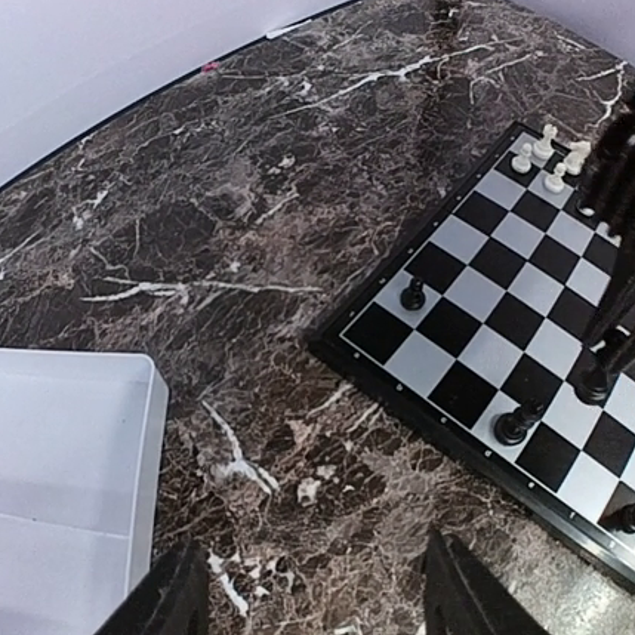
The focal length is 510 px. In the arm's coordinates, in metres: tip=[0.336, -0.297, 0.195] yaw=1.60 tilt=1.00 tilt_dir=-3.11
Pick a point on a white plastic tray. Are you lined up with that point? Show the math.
White plastic tray: pixel (2, 468)
Spot straight below the gripper: (316, 580)
Offset right in the image ≈ -0.201 m
Offset up in the image ≈ 0.054 m
Image right, in the arm's axes = (cos(yaw), sin(yaw)) = (cos(1.60), sin(1.60)) = (-0.029, 1.000)
Image up, in the arm's axes = (-sin(yaw), cos(yaw)) = (-1.000, -0.029)
Move = offset right · image right + offset up · image up = -0.201 · (-0.029, 1.000) + 0.054 · (-1.000, -0.029) = (-0.048, -0.203) m
New position = tip + move = (0.336, -0.297) + (-0.048, -0.203) = (0.288, -0.500) m
Distance to move = √((-0.048)² + (-0.203)²) = 0.209 m
Lined up (within 0.02 m)? 0.209 ≥ 0.02, so no
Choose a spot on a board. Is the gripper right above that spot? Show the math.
Board: pixel (512, 265)
Spot straight below the gripper: (316, 580)
Offset right in the image ≈ 0.137 m
Offset up in the image ≈ 0.189 m
Image right, in the arm's axes = (cos(yaw), sin(yaw)) = (cos(1.60), sin(1.60)) = (-0.029, 1.000)
Image up, in the arm's axes = (-sin(yaw), cos(yaw)) = (-1.000, -0.029)
Move = offset right · image right + offset up · image up = 0.137 · (-0.029, 1.000) + 0.189 · (-1.000, -0.029) = (-0.193, 0.132) m
New position = tip + move = (0.336, -0.297) + (-0.193, 0.132) = (0.143, -0.165) m
Distance to move = √((-0.193)² + 0.132²) = 0.234 m
Lined up (within 0.02 m)? 0.234 ≥ 0.02, so no
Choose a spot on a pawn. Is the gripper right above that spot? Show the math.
Pawn: pixel (521, 165)
Spot straight below the gripper: (316, 580)
Offset right in the image ≈ 0.169 m
Offset up in the image ≈ 0.284 m
Image right, in the arm's axes = (cos(yaw), sin(yaw)) = (cos(1.60), sin(1.60)) = (-0.029, 1.000)
Image up, in the arm's axes = (-sin(yaw), cos(yaw)) = (-1.000, -0.029)
Move = offset right · image right + offset up · image up = 0.169 · (-0.029, 1.000) + 0.284 · (-1.000, -0.029) = (-0.289, 0.161) m
New position = tip + move = (0.336, -0.297) + (-0.289, 0.161) = (0.047, -0.136) m
Distance to move = √((-0.289)² + 0.161²) = 0.331 m
Lined up (within 0.02 m)? 0.331 ≥ 0.02, so no
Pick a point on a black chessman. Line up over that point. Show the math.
Black chessman: pixel (512, 428)
Spot straight below the gripper: (316, 580)
Offset right in the image ≈ 0.108 m
Offset up in the image ≈ 0.073 m
Image right, in the arm's axes = (cos(yaw), sin(yaw)) = (cos(1.60), sin(1.60)) = (-0.029, 1.000)
Image up, in the arm's axes = (-sin(yaw), cos(yaw)) = (-1.000, -0.029)
Move = offset right · image right + offset up · image up = 0.108 · (-0.029, 1.000) + 0.073 · (-1.000, -0.029) = (-0.076, 0.106) m
New position = tip + move = (0.336, -0.297) + (-0.076, 0.106) = (0.260, -0.191) m
Distance to move = √((-0.076)² + 0.106²) = 0.130 m
Lined up before moving (within 0.02 m)? 0.130 ≥ 0.02, so no
